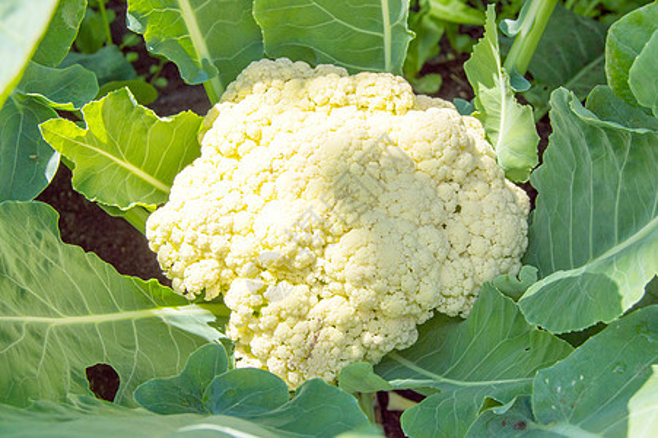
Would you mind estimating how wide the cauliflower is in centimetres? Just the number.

18.8

